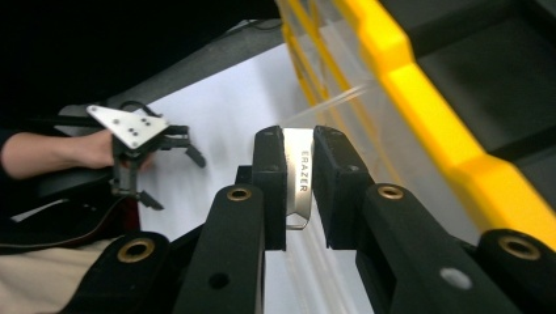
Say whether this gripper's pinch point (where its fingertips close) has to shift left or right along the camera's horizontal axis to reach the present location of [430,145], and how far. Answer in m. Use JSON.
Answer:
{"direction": "right", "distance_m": 0.054}

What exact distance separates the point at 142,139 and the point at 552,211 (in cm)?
39.6

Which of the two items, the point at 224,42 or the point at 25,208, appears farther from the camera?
the point at 224,42

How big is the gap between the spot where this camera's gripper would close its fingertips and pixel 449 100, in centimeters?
7.1

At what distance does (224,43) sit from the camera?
1.463m

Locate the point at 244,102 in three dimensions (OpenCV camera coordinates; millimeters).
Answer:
(-62, -101, 534)

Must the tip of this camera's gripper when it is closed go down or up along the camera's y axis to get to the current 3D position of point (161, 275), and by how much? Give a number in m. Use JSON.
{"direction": "down", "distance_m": 0.017}

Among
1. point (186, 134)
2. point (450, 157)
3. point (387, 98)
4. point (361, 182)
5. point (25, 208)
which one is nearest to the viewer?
point (361, 182)

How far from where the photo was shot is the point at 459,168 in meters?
0.107

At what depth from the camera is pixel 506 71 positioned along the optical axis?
117 millimetres

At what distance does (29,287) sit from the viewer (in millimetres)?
417

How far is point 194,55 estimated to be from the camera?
1.484 m

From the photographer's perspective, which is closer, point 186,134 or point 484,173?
point 484,173

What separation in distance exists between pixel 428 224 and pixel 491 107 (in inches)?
3.17

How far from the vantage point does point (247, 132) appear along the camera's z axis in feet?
1.664

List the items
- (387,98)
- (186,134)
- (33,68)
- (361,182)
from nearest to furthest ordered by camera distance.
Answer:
(361,182) < (387,98) < (186,134) < (33,68)

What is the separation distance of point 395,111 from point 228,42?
146.8cm

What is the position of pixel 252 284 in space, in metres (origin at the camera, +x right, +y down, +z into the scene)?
(-0.004, 0.022, 0.049)

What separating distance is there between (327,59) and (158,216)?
0.385 m

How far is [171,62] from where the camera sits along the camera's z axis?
56.49 inches

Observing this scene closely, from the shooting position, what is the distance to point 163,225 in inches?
18.70

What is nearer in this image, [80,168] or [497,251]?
[497,251]

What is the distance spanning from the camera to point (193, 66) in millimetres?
1457

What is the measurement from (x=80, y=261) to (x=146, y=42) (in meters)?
1.093

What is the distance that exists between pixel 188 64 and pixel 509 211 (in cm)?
155.7

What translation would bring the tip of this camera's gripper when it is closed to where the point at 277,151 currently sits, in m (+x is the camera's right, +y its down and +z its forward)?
(-0.009, -0.008, -0.020)

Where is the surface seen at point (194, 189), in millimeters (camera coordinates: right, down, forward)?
(-142, 56, 488)
